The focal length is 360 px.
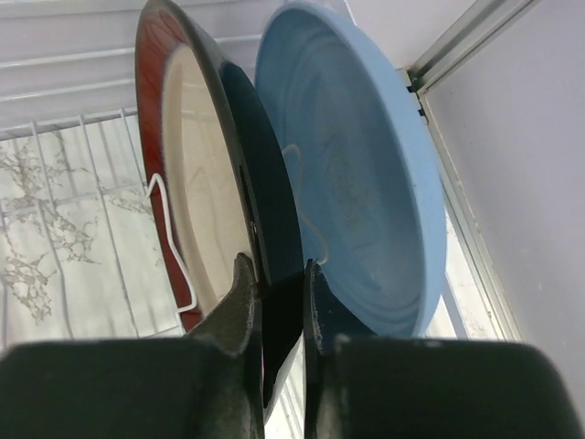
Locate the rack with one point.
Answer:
(82, 174)

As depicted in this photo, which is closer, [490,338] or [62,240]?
[62,240]

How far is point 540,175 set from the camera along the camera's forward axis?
34.0 centimetres

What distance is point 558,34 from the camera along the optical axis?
291 mm

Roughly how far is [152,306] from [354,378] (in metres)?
0.27

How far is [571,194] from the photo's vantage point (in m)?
0.32

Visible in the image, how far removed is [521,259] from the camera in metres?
0.39

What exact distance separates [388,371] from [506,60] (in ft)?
1.30

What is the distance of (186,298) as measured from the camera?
0.854 ft

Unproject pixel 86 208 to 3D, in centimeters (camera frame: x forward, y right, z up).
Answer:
(27.4, -15.8, 0.9)

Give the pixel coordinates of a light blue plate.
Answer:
(356, 174)

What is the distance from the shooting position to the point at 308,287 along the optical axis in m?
0.11

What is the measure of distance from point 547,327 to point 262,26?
40.8 cm

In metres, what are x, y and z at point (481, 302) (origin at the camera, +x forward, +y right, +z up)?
(0.361, 0.194, -0.083)

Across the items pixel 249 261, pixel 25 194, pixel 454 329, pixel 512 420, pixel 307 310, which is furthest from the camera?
pixel 454 329

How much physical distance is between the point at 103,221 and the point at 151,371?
0.911ft

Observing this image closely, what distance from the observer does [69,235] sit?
0.879 feet

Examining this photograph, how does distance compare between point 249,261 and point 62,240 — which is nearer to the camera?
point 249,261

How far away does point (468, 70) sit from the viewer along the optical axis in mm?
374
